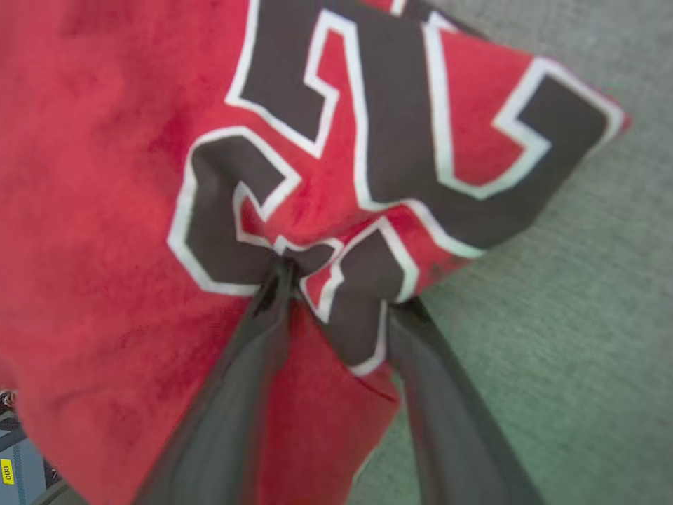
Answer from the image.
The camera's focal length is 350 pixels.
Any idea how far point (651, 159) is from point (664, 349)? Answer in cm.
4.3 centimetres

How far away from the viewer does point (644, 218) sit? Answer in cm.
7.5 centimetres

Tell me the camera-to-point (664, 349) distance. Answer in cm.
7.8 centimetres

